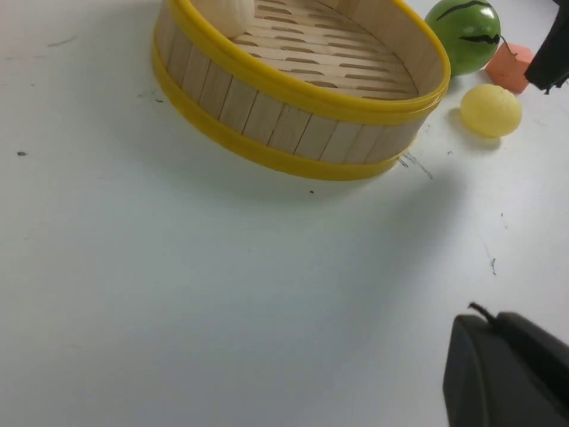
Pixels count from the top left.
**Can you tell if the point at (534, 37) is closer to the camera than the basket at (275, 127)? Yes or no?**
No

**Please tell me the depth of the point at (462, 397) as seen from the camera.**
About 10.5 cm

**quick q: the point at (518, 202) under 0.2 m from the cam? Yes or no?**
No

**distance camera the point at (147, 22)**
About 44.1 cm

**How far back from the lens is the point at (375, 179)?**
About 41.2 cm

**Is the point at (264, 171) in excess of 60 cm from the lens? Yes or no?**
No

